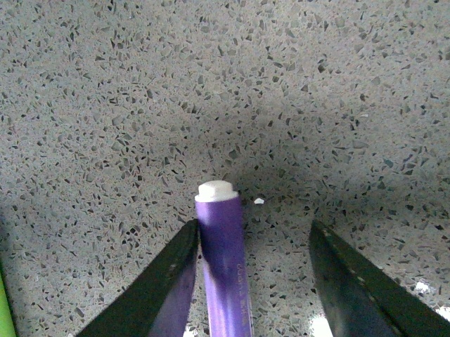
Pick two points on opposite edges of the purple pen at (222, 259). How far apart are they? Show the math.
Physical size ≈ 1.4 cm
Edges: (203, 262), (244, 257)
Size in pixels = √((244 - 203)² + (262 - 257)²) = 41 px
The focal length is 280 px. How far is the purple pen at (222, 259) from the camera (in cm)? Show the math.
Depth = focal length × physical size / size in pixels = 280 × 1.4 / 41 = 9.6 cm
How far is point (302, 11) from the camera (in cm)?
10.3
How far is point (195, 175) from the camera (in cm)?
10.9
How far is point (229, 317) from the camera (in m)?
0.10
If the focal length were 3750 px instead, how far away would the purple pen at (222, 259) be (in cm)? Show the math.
Depth = focal length × physical size / size in pixels = 3750 × 1.4 / 41 = 128.0 cm
